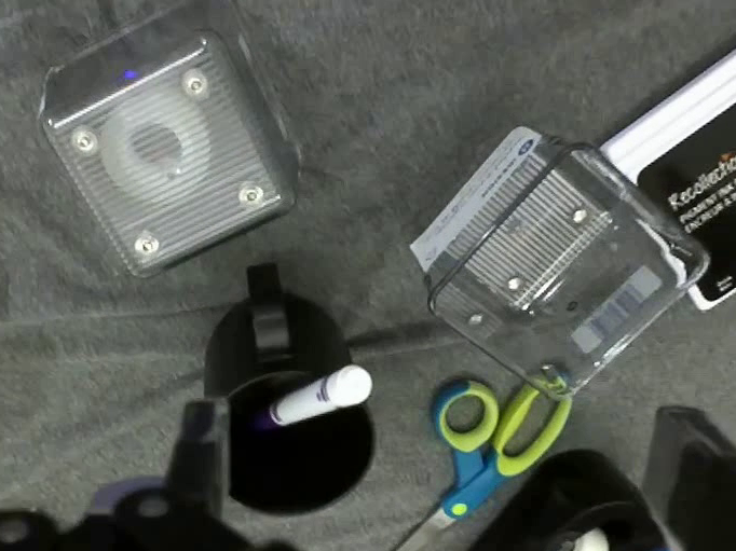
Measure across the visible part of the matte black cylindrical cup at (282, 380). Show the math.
Physical span ≈ 13.2 cm
Edges: (255, 267), (313, 509)
Span in the image = √((313 − 255)² + (509 − 267)²) = 249 px
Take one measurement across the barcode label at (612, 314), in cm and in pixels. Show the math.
Physical span ≈ 5.2 cm
Edges: (579, 347), (654, 273)
Span in the image = √((654 − 579)² + (347 − 273)²) = 105 px
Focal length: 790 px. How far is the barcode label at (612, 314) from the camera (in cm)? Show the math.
Depth = focal length × physical span / span in the image = 790 × 5.2 / 105 = 39.1 cm
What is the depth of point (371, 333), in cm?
47.7
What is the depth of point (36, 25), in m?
0.37
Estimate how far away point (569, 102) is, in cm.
41.5
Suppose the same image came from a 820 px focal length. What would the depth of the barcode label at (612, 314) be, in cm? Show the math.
Depth = focal length × physical span / span in the image = 820 × 5.2 / 105 = 40.6 cm
